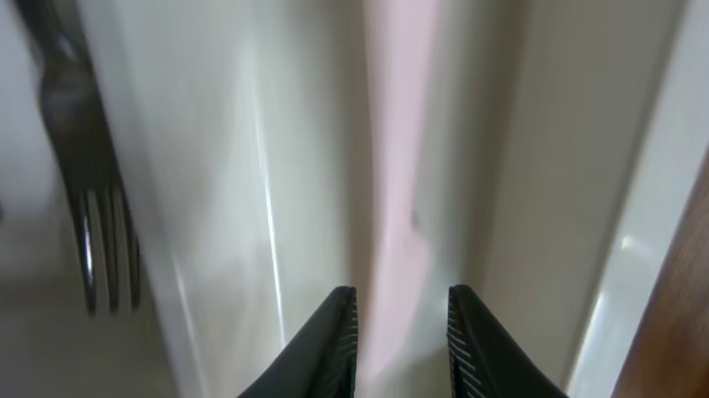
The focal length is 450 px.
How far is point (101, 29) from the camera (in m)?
0.109
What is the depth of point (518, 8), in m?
0.124
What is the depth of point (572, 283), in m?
0.150
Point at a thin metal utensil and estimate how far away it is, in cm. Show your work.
Pixel: (75, 120)
Opposite edges: (40, 108), (98, 93)
Apparent size = sqrt((98 - 40)^2 + (108 - 93)^2) = 60 px
Physical size ≈ 1.5 cm
Depth = focal length * physical size / apparent size = 450 * 1.5 / 60 = 11.2 cm
